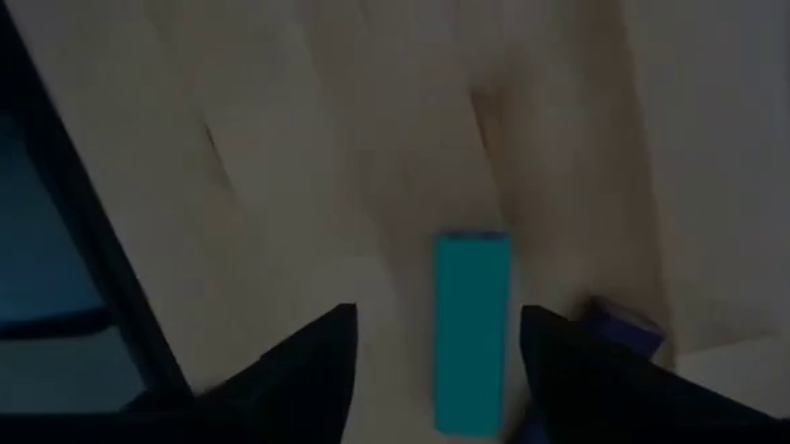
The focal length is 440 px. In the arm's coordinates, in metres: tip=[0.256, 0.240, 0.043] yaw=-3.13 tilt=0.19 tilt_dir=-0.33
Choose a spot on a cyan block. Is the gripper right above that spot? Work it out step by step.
Cyan block: pixel (471, 332)
Going straight down, the gripper lands at: (452, 267)
Gap right in the image ~ 0.007 m
Gap up in the image ~ -0.023 m
Image right, in the arm's axes = (cos(yaw), sin(yaw)) = (cos(-3.13), sin(-3.13)) = (-1.000, -0.012)
Image up, in the arm's axes = (-sin(yaw), cos(yaw)) = (0.012, -1.000)
Move = gap right * image right + gap up * image up = 0.007 * (-1.000, -0.012) + (-0.023) * (0.012, -1.000) = (-0.007, 0.023) m
Target = tip + move = (0.256, 0.240) + (-0.007, 0.023) = (0.249, 0.263) m
Length of the move = sqrt((-0.007)**2 + 0.023**2) = 0.024 m
Lined up (within 0.02 m)? 0.024 >= 0.02, so no
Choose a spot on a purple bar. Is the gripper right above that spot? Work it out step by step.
Purple bar: pixel (622, 328)
Going straight down, the gripper lands at: (452, 267)
Gap right in the image ~ 0.056 m
Gap up in the image ~ -0.020 m
Image right, in the arm's axes = (cos(yaw), sin(yaw)) = (cos(-3.13), sin(-3.13)) = (-1.000, -0.012)
Image up, in the arm's axes = (-sin(yaw), cos(yaw)) = (0.012, -1.000)
Move = gap right * image right + gap up * image up = 0.056 * (-1.000, -0.012) + (-0.020) * (0.012, -1.000) = (-0.056, 0.019) m
Target = tip + move = (0.256, 0.240) + (-0.056, 0.019) = (0.200, 0.259) m
Length of the move = sqrt((-0.056)**2 + 0.019**2) = 0.059 m
Lined up (within 0.02 m)? 0.059 >= 0.02, so no
